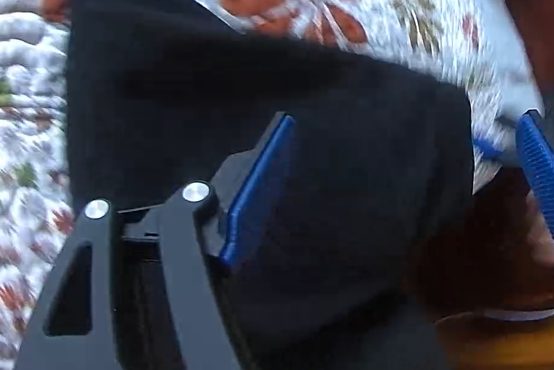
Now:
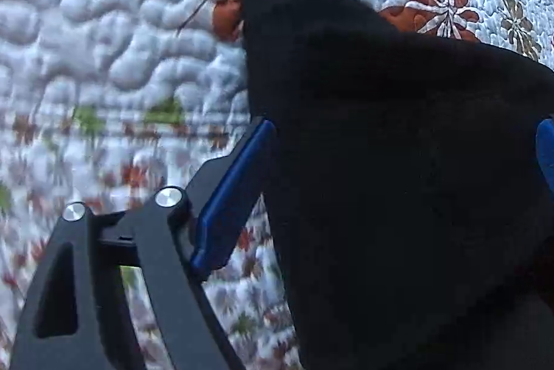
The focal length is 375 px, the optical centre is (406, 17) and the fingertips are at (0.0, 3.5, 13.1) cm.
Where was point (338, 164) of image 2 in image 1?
[144, 151]
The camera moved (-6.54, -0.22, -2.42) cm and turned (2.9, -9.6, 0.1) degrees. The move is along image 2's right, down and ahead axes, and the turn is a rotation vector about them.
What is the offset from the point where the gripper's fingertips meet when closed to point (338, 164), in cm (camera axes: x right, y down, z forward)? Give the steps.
In image 1: (144, 151)
Lens distortion: too large to triangulate
Depth ≈ 17.9 cm
Right of the camera ≈ -3.5 cm
Down from the camera ≈ 7.5 cm
From the fingertips = (right, down, depth) - fingertips = (-3.5, 7.5, 17.9) - (0.0, 3.5, 13.1) = (-3.5, 4.0, 4.8) cm
Between the fingers? no
